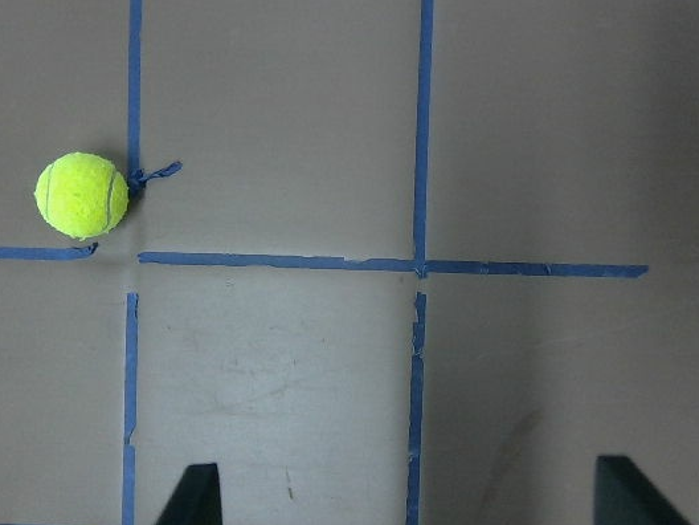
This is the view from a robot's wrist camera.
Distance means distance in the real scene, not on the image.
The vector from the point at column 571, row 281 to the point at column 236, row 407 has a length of 0.296m.
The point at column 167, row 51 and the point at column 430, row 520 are 0.446m apart.
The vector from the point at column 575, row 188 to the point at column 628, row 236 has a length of 0.058m.
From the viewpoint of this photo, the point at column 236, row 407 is 0.517m away.
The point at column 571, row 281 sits 0.497m from the camera.
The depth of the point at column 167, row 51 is 0.503m.
